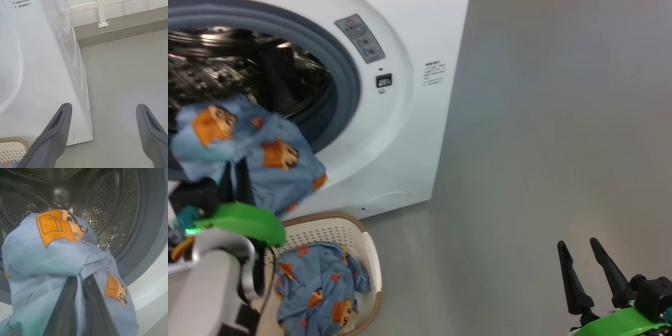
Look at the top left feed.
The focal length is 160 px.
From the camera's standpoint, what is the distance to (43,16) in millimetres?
271

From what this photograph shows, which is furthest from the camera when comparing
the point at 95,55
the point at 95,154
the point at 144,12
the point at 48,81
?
the point at 144,12

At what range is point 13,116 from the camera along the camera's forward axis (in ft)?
1.36

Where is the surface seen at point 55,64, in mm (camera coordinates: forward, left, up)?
(329, 57, 38)

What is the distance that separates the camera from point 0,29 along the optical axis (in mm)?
299

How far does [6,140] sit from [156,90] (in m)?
0.51

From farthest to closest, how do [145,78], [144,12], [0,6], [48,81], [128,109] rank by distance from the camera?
[144,12], [145,78], [128,109], [48,81], [0,6]

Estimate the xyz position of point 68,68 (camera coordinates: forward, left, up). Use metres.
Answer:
(0.352, 0.033, 0.033)

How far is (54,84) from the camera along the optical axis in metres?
0.36

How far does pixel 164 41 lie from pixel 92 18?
0.47 metres

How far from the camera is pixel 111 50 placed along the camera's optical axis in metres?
0.89

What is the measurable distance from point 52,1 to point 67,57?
4.57 inches

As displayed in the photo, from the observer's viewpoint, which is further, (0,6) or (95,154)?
(95,154)

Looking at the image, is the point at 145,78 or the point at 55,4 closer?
the point at 55,4

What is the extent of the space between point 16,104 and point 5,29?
0.17 meters

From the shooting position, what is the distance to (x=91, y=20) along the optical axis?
1.03 meters

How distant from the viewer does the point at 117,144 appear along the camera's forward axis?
48.0cm

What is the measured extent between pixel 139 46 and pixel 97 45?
0.25 meters

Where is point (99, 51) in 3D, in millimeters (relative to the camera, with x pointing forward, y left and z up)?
(915, -90, 186)

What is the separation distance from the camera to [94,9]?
3.258ft

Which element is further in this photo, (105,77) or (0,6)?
(105,77)

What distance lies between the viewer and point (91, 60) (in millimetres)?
858

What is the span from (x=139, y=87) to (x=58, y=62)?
406 millimetres
